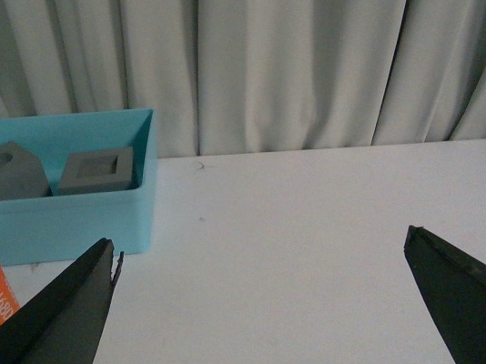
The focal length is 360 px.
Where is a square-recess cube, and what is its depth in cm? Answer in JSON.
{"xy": [91, 171], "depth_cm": 47.3}
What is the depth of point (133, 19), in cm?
51.5
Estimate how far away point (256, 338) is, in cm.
35.7
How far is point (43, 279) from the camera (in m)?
0.426
